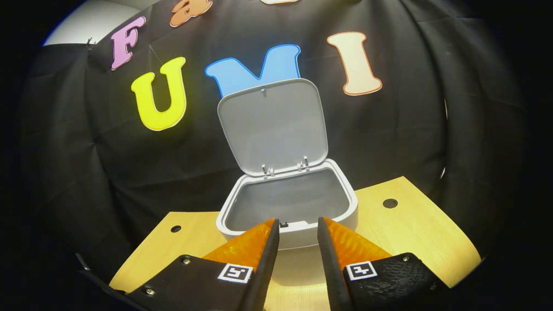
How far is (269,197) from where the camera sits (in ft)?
1.255

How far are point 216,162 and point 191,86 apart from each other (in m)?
0.352

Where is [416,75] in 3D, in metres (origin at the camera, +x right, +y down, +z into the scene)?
(0.566, -0.370, 0.479)

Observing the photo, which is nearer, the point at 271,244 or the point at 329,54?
the point at 271,244

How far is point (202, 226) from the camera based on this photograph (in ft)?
1.938

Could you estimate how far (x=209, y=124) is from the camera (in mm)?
619

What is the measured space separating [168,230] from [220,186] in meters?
0.336

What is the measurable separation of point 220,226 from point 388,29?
0.889 metres

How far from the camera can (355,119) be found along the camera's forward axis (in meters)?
0.593

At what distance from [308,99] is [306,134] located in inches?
3.06

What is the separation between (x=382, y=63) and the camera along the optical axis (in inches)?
19.48

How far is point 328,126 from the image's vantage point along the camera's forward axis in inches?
24.02

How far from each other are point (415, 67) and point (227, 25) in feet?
2.553

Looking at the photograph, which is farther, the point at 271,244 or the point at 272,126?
the point at 272,126

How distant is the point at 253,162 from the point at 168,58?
639 mm

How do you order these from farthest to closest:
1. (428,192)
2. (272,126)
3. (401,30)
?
(428,192) > (401,30) > (272,126)

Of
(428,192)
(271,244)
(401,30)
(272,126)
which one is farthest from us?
(428,192)

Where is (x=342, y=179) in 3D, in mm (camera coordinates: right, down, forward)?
(108, 46, 277)

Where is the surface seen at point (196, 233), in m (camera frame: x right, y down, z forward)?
(-0.306, 0.330, 0.552)

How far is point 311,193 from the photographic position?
1.215ft

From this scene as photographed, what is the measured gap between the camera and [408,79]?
1.631ft

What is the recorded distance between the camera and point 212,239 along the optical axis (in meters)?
0.517
